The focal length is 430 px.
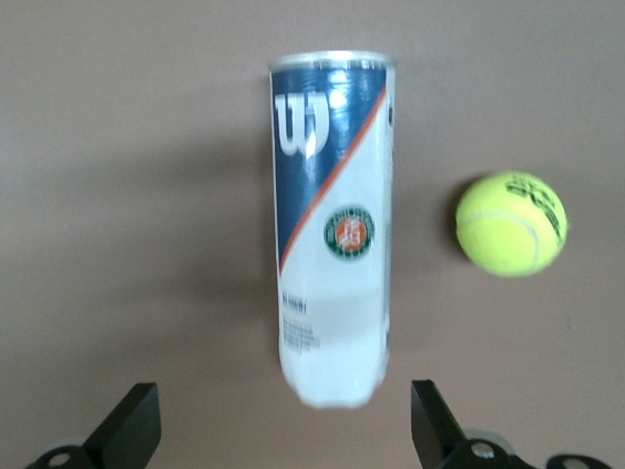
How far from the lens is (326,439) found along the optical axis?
351 mm

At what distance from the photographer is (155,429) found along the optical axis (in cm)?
14.8

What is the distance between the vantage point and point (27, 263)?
0.31 metres

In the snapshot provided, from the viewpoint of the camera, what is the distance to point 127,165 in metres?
0.29

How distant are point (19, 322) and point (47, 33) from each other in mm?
207

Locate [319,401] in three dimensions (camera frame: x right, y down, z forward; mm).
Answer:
(5, 107, 274)

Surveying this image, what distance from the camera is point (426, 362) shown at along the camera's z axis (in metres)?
0.34

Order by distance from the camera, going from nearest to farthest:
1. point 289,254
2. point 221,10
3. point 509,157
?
point 289,254, point 221,10, point 509,157

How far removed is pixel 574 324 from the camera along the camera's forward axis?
0.33m

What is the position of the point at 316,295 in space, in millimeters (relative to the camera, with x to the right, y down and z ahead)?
(2, 35, 247)

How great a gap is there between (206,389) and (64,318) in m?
0.12

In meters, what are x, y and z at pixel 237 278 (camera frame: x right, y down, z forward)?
(-0.055, 0.033, 0.317)

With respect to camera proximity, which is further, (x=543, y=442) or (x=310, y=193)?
(x=543, y=442)

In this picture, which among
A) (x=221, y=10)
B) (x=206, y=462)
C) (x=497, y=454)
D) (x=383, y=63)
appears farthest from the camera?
(x=206, y=462)

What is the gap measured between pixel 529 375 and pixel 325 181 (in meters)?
0.25

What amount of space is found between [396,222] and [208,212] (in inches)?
5.27

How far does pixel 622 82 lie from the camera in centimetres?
28.8

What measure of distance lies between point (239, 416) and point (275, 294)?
0.11m

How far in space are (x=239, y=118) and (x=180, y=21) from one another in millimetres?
71

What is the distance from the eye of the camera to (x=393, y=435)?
1.154 feet

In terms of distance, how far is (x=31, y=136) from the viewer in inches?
11.38

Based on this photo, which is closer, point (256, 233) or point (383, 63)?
point (383, 63)
